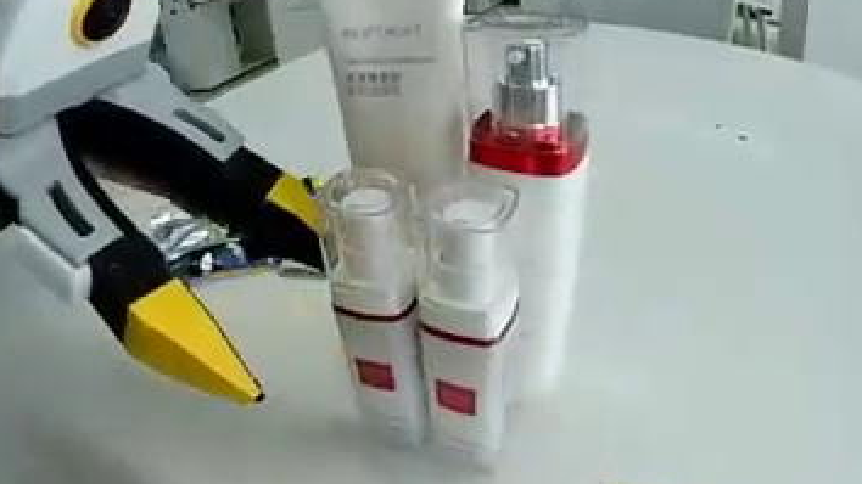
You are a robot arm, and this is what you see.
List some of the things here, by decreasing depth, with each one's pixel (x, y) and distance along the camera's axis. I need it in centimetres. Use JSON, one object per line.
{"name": "red and white spray bottle", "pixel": [527, 142], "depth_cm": 15.8}
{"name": "white squeeze tube", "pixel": [368, 232], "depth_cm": 15.1}
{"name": "white squeeze tube", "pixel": [468, 307], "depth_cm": 15.1}

